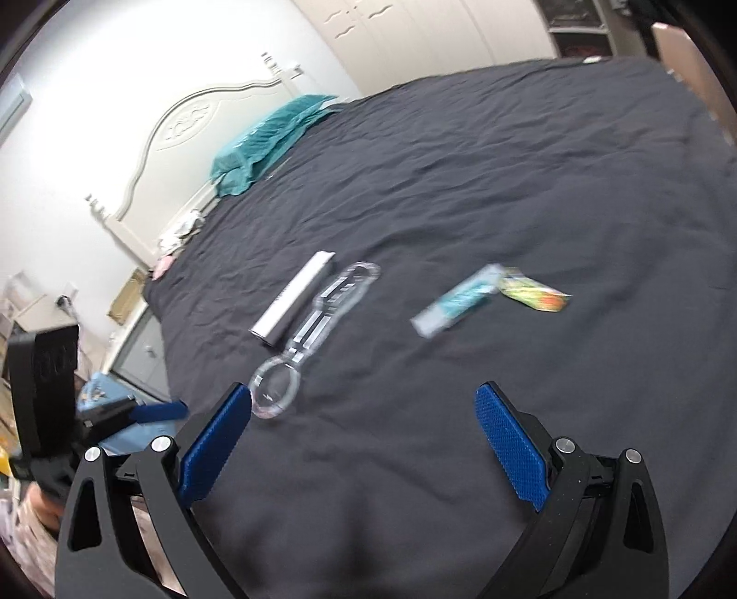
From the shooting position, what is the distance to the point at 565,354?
0.137 metres

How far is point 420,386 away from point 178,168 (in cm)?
170.3

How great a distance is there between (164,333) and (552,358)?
0.757 metres

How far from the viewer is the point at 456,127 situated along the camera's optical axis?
1.375ft

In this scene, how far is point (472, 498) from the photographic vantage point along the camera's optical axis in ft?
0.391

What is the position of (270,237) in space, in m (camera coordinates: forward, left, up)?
(0.509, 0.174, 0.136)

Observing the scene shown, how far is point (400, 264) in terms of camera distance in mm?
265

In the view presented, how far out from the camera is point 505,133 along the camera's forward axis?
324mm

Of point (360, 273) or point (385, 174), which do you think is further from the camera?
point (385, 174)

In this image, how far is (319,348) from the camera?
25.2cm

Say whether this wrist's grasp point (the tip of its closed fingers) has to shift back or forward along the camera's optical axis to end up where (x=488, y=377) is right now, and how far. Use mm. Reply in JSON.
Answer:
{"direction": "forward", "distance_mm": 30}

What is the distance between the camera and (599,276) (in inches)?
5.75

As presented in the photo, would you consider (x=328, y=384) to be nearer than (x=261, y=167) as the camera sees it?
Yes

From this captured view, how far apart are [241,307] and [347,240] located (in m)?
0.184

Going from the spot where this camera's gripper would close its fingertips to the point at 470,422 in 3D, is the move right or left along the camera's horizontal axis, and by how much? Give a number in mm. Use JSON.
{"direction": "right", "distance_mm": 62}

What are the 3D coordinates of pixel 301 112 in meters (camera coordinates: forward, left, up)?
(1.230, 0.327, 1.044)

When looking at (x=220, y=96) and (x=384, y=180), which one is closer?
(x=384, y=180)

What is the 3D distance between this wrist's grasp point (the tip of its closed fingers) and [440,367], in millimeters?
74

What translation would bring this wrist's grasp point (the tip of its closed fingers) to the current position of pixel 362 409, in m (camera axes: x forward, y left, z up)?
(0.065, 0.001, -0.035)

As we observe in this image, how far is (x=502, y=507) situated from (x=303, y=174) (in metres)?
0.772

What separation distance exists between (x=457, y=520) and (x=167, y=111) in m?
1.932

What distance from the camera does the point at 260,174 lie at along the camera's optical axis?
1158 mm

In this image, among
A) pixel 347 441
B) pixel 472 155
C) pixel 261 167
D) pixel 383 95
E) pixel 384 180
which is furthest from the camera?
pixel 261 167

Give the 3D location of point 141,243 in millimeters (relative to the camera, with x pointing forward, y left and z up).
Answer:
(1200, 1232, 366)

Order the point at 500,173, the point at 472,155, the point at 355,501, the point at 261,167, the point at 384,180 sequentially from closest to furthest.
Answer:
the point at 355,501
the point at 500,173
the point at 472,155
the point at 384,180
the point at 261,167

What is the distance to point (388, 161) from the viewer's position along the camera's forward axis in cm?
44.5

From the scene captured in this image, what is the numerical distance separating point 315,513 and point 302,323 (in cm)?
18.3
